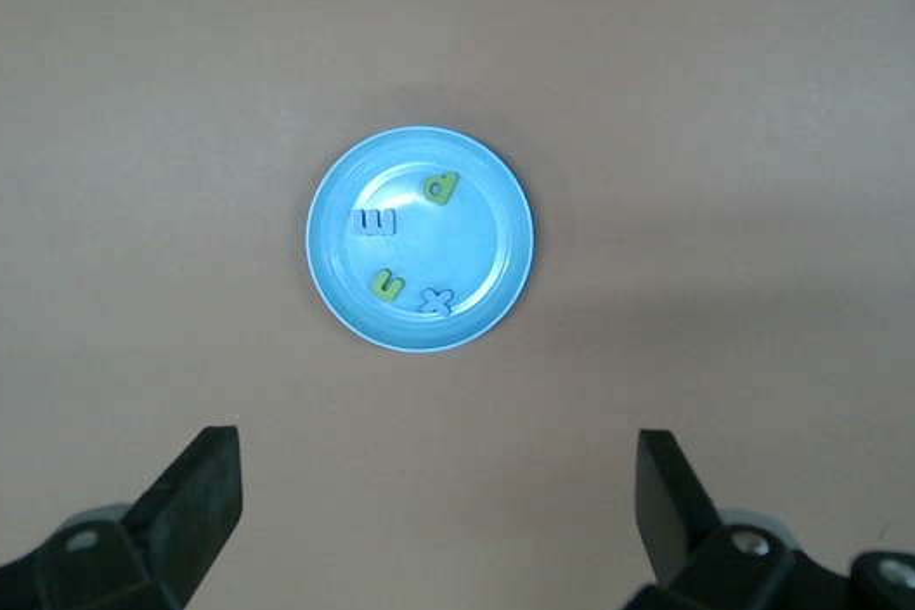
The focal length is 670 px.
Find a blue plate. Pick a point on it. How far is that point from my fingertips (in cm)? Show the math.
Where the fingertips would meet: pixel (438, 467), depth ≈ 16.4 cm
Blue plate: pixel (487, 246), depth ≈ 61.2 cm
Forward = object depth - fingertip depth = 61.2 - 16.4 = 44.8 cm
Right of the fingertips ≈ 1.7 cm
Down from the fingertips ≈ -3.2 cm
Straight-line distance = √(forward² + right² + down²) = √(44.8² + 1.7² + (-3.2)²) = 44.9 cm
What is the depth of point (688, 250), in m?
0.624
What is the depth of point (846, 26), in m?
0.619
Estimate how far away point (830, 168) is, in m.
0.624
